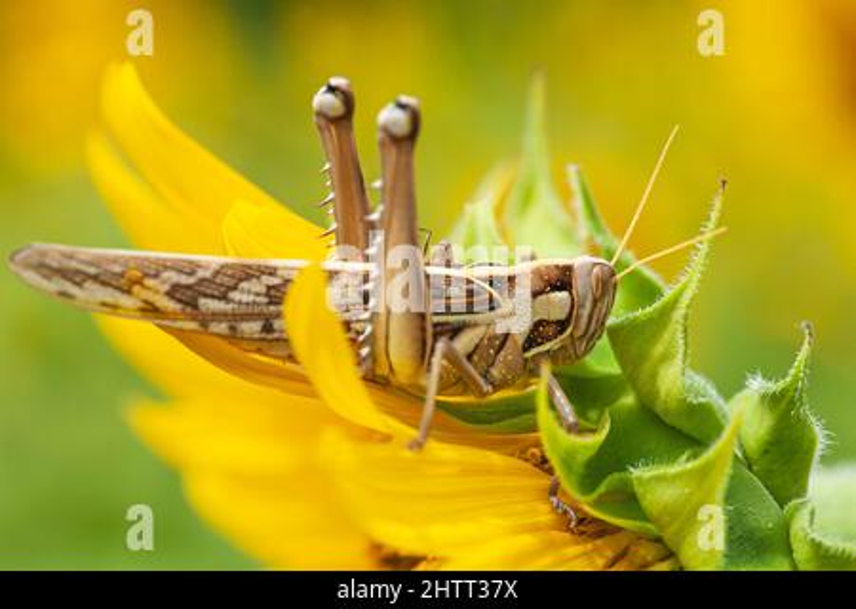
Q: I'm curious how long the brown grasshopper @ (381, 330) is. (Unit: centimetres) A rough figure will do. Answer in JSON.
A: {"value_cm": 7}
